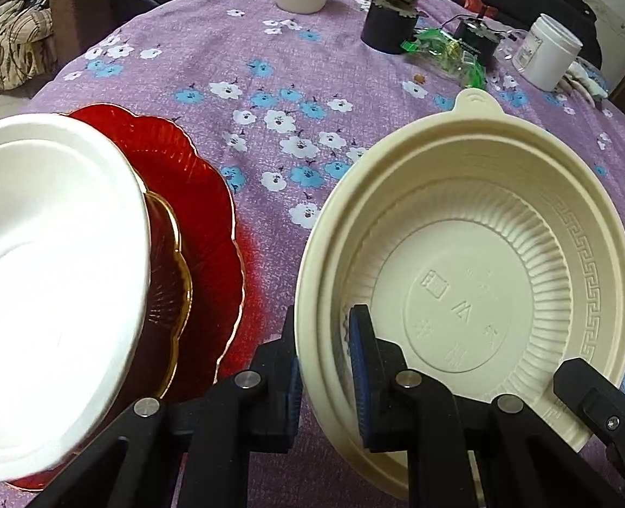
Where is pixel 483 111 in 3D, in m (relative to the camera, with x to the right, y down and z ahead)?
(0.067, -0.055, 0.109)

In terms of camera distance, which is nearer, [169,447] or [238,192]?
[169,447]

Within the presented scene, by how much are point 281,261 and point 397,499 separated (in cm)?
14.6

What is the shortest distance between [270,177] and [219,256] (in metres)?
0.091

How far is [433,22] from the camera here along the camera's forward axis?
0.406 meters

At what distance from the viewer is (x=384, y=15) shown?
0.946 feet

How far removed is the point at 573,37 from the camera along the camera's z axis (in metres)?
0.312

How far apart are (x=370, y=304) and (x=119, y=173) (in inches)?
4.43

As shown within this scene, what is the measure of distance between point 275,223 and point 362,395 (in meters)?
0.131

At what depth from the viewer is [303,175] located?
21.8 centimetres

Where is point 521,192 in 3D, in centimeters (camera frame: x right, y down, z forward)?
(9.6, -2.7, 13.1)

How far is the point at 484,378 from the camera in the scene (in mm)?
131

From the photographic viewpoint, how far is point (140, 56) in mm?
240

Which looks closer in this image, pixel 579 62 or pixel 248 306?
pixel 248 306

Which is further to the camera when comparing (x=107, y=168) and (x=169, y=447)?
(x=107, y=168)

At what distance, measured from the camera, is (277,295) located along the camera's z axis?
0.169 m

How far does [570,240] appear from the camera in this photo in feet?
0.401

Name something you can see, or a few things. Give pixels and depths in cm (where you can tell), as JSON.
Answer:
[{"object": "purple flowered tablecloth", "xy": [278, 52], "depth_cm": 28.1}, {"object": "white jar", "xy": [549, 52], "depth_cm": 32.8}, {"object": "black cylinder", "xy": [389, 24], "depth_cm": 29.4}, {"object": "white plate", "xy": [18, 279]}, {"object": "large cream plastic bowl", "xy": [479, 263], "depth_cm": 14.2}]
